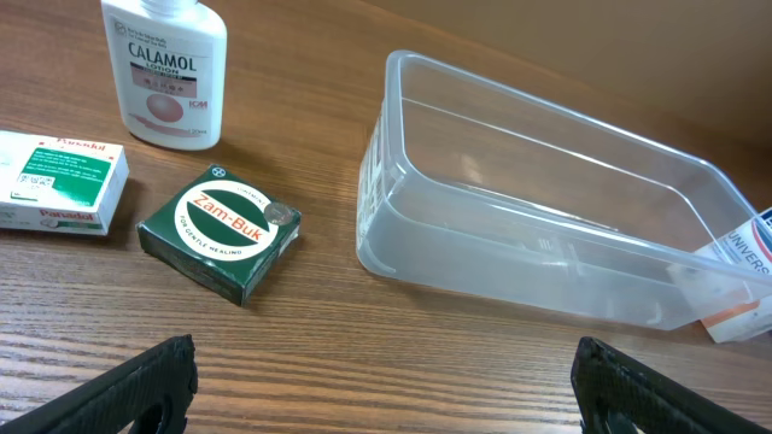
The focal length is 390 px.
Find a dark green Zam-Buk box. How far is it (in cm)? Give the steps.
Location: (220, 233)
Edge pixels: (170, 201), (273, 262)
Span in pixels = √((273 − 170)² + (262 − 201)²) = 120 px
Real span ≈ 6.5 cm
Distance = focal length × real span / span in pixels = 390 × 6.5 / 120 = 21.1 cm
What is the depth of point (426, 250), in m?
0.238
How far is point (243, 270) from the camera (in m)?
0.209
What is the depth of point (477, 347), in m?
0.260
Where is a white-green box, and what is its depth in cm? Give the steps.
Location: (60, 181)
Edge pixels: (57, 231), (65, 139)
Span in pixels = √((65 − 57)² + (231 − 139)²) = 92 px
Real span ≈ 5.1 cm
Distance = focal length × real span / span in pixels = 390 × 5.1 / 92 = 21.6 cm
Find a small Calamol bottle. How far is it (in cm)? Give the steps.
Location: (164, 66)
Edge pixels: (113, 75), (224, 75)
Span in pixels = 224 − 113 = 111 px
Real span ≈ 6.3 cm
Distance = focal length × real span / span in pixels = 390 × 6.3 / 111 = 22.1 cm
